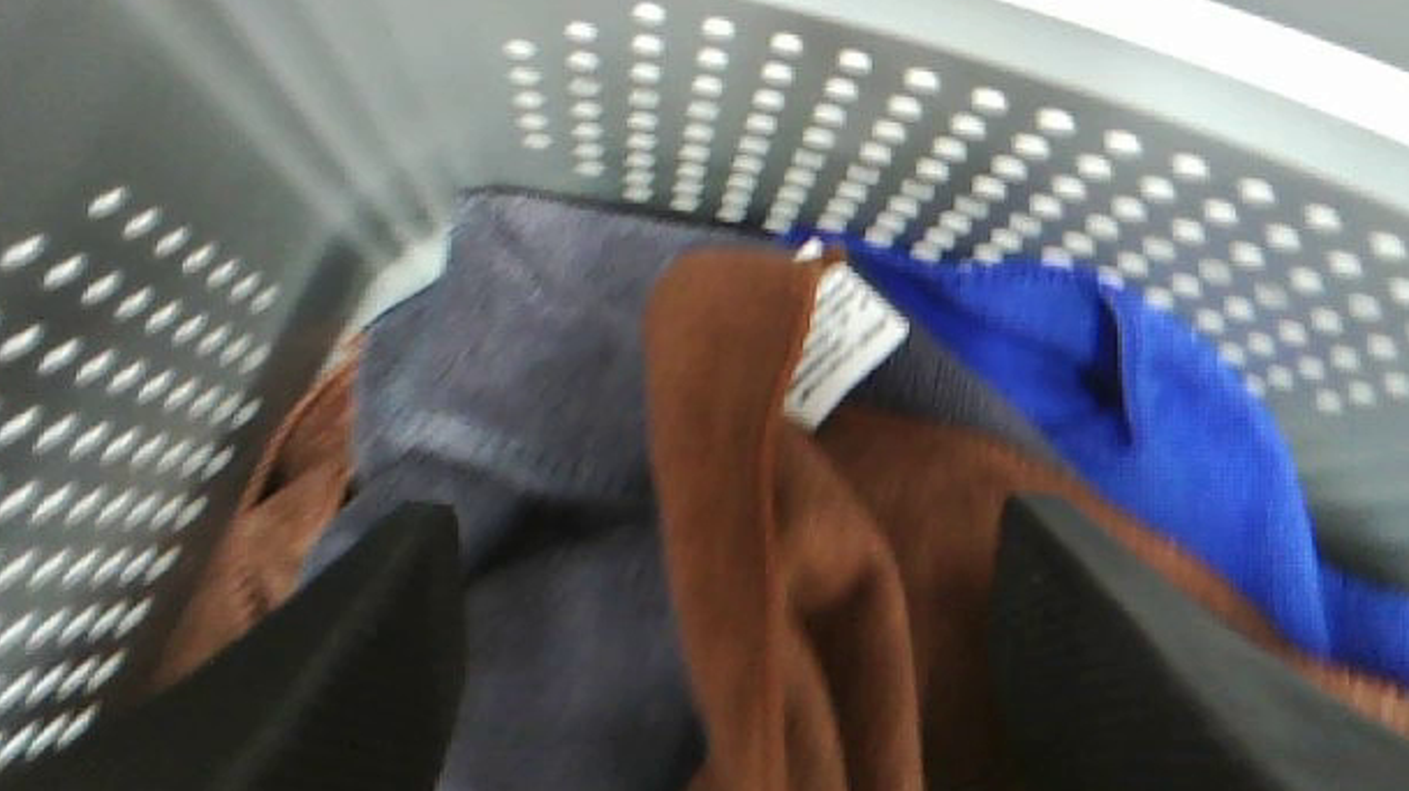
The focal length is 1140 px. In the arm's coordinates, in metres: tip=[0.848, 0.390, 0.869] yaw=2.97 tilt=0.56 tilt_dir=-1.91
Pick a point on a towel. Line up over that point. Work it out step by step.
Towel: at (764, 567)
Spot straight below the gripper: (679, 559)
Error right in the image ≈ 0.011 m
Error up in the image ≈ -0.001 m
Image right, in the arm's axes = (cos(yaw), sin(yaw)) = (cos(2.97), sin(2.97)) = (-0.985, 0.171)
Image up, in the arm's axes = (-sin(yaw), cos(yaw)) = (-0.171, -0.985)
Move = error right * image right + error up * image up = 0.011 * (-0.985, 0.171) + (-0.001) * (-0.171, -0.985) = (-0.011, 0.003) m
Goal = tip + move = (0.848, 0.390) + (-0.011, 0.003) = (0.837, 0.393) m
Distance to move = sqrt((-0.011)^2 + 0.003^2) = 0.011 m
Lined up before moving (within 0.02 m)? 0.011 < 0.02, so yes
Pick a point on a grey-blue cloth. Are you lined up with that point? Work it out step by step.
Grey-blue cloth: at (533, 449)
Spot straight below the gripper: (679, 559)
Error right in the image ≈ -0.023 m
Error up in the image ≈ 0.017 m
Image right, in the arm's axes = (cos(yaw), sin(yaw)) = (cos(2.97), sin(2.97)) = (-0.985, 0.171)
Image up, in the arm's axes = (-sin(yaw), cos(yaw)) = (-0.171, -0.985)
Move = error right * image right + error up * image up = -0.023 * (-0.985, 0.171) + 0.017 * (-0.171, -0.985) = (0.020, -0.021) m
Goal = tip + move = (0.848, 0.390) + (0.020, -0.021) = (0.868, 0.369) m
Distance to move = sqrt(0.020^2 + (-0.021)^2) = 0.029 m
Lined up (within 0.02 m)? 0.029 >= 0.02, so no
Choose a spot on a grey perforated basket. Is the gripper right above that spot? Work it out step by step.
Grey perforated basket: at (961, 82)
Spot straight below the gripper: (679, 559)
Error right in the image ≈ 0.036 m
Error up in the image ≈ 0.067 m
Image right, in the arm's axes = (cos(yaw), sin(yaw)) = (cos(2.97), sin(2.97)) = (-0.985, 0.171)
Image up, in the arm's axes = (-sin(yaw), cos(yaw)) = (-0.171, -0.985)
Move = error right * image right + error up * image up = 0.036 * (-0.985, 0.171) + 0.067 * (-0.171, -0.985) = (-0.047, -0.060) m
Goal = tip + move = (0.848, 0.390) + (-0.047, -0.060) = (0.801, 0.330) m
Distance to move = sqrt((-0.047)^2 + (-0.060)^2) = 0.076 m
Lined up (within 0.02 m)? 0.076 >= 0.02, so no
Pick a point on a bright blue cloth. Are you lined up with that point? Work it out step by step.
Bright blue cloth: at (1169, 389)
Spot straight below the gripper: (679, 559)
Error right in the image ≈ 0.098 m
Error up in the image ≈ 0.031 m
Image right, in the arm's axes = (cos(yaw), sin(yaw)) = (cos(2.97), sin(2.97)) = (-0.985, 0.171)
Image up, in the arm's axes = (-sin(yaw), cos(yaw)) = (-0.171, -0.985)
Move = error right * image right + error up * image up = 0.098 * (-0.985, 0.171) + 0.031 * (-0.171, -0.985) = (-0.102, -0.014) m
Goal = tip + move = (0.848, 0.390) + (-0.102, -0.014) = (0.746, 0.376) m
Distance to move = sqrt((-0.102)^2 + (-0.014)^2) = 0.103 m
Lined up (within 0.02 m)? 0.103 >= 0.02, so no
